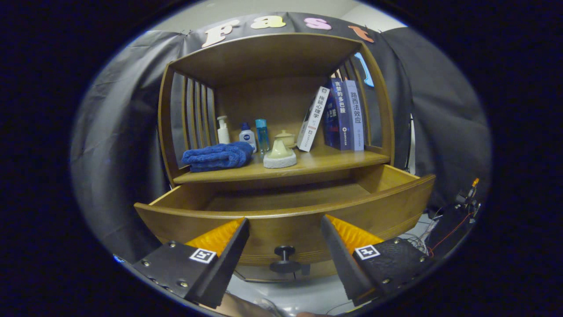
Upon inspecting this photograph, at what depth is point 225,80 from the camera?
0.465 meters

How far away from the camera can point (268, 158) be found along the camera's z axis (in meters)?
0.307

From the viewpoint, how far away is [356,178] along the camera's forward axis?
43.8 cm

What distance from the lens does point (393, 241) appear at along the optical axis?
0.063 metres

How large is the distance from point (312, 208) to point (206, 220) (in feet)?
0.427

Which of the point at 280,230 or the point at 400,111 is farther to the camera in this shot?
the point at 400,111

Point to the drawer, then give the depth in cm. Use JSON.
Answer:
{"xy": [286, 211], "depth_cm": 14.9}

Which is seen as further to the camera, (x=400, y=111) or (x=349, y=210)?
(x=400, y=111)

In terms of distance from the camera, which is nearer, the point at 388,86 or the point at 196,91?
the point at 196,91

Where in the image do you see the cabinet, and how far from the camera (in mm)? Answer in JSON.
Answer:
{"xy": [272, 101], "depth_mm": 568}

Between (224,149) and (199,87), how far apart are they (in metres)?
0.349

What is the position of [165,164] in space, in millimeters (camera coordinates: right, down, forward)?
(-302, 2, 266)

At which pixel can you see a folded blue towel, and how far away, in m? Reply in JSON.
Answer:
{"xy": [217, 156], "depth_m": 0.321}

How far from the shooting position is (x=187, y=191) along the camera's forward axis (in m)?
0.312

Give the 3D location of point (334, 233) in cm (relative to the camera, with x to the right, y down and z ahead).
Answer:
(4.1, 6.6, 10.3)

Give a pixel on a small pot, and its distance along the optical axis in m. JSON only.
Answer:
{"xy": [286, 137], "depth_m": 0.500}

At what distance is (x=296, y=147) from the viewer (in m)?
0.573

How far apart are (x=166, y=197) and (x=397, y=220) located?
450 millimetres

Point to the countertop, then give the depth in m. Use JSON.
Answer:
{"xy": [325, 160], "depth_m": 0.322}

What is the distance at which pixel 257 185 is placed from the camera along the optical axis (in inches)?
19.01

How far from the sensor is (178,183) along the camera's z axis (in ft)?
0.944

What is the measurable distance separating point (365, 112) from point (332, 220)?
36.7 centimetres
